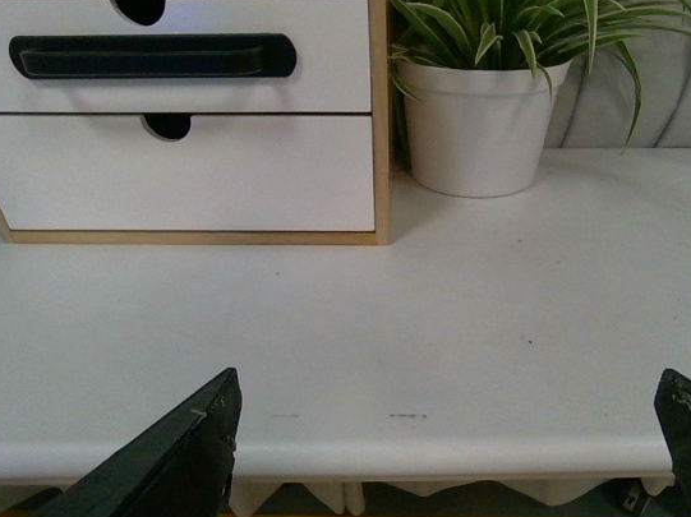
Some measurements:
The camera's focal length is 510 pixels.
How should I move, left or right, to get my gripper in line with the potted plant?
Right
vertical distance from gripper axis to the potted plant (end-effector frame)? In millimeters, please.
32 millimeters up
how far is the potted plant in front of gripper along the direction its pointing
In millimeters, please.
Approximately 376 millimeters
